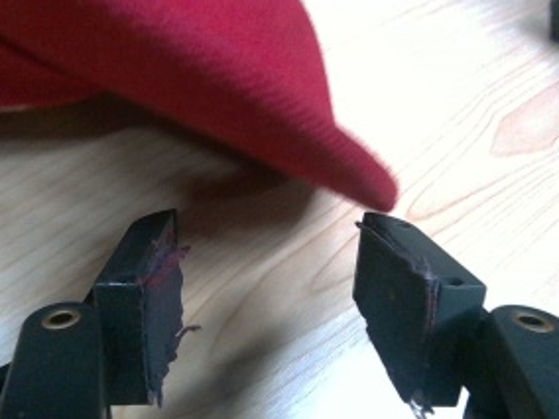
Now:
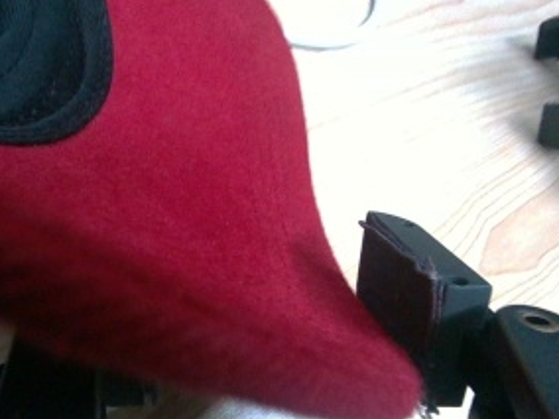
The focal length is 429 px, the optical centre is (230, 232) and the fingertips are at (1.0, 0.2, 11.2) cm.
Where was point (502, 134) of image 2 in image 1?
[512, 37]
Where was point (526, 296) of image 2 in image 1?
[539, 172]
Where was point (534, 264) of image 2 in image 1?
[549, 144]
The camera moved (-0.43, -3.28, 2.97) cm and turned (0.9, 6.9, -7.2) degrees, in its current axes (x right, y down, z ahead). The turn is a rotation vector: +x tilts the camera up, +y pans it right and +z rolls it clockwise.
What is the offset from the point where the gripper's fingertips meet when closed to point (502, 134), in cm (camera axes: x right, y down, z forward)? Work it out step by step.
Match in image 1: (512, 37)
Lens distortion: small
Without the rotation = (512, 37) rotated by (-0.9, -6.9, 7.2) degrees = (461, 89)
Disparity in y = 89 − 134 = -45 px
Pixels from centre = 89 − 232 = -143 px
Depth = (focal length × move down − pixels from centre × move ahead) ÷ disparity = (429 × (-3.28) − (-143) × 2.97) ÷ (-45) = (-1407.12 − (-424.71)) ÷ (-45) = -982.41 ÷ (-45) = 21.8 cm
Right of the camera ≈ 14.0 cm
Down from the camera ≈ -5.1 cm
Offset = (right, down, depth) − fingertips = (14.0, -5.1, 21.8) − (1.0, 0.2, 11.2) = (13.0, -5.3, 10.6) cm
Between the fingers? no
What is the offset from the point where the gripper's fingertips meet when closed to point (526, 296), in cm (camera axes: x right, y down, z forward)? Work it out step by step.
Match in image 1: (539, 172)
Lens distortion: small
Without the rotation = (539, 172) rotated by (-0.9, -6.9, 7.2) degrees = (470, 216)
Disparity in y = 216 − 296 = -80 px
Pixels from centre = 216 − 232 = -16 px
Depth = (focal length × move down − pixels from centre × move ahead) ÷ disparity = (429 × (-3.28) − (-16) × 2.97) ÷ (-80) = (-1407.12 − (-47.52)) ÷ (-80) = -1359.6 ÷ (-80) = 17.0 cm
Right of the camera ≈ 11.9 cm
Down from the camera ≈ 2.5 cm
Offset = (right, down, depth) − fingertips = (11.9, 2.5, 17.0) − (1.0, 0.2, 11.2) = (10.9, 2.3, 5.8) cm
Between the fingers? no
